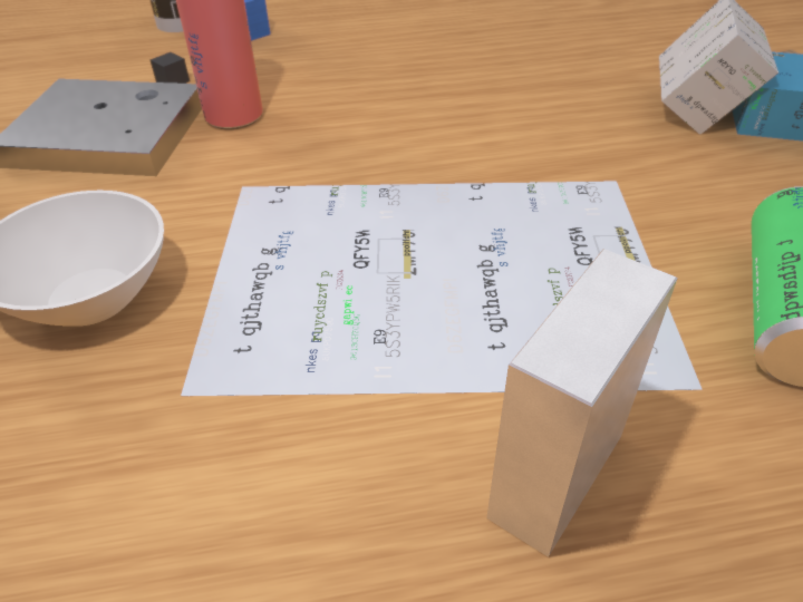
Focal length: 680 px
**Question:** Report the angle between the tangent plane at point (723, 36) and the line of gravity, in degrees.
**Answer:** 35

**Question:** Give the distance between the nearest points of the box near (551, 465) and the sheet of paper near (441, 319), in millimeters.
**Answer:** 12

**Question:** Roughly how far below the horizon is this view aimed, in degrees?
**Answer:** 44

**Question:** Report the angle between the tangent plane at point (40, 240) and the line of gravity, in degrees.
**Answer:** 34

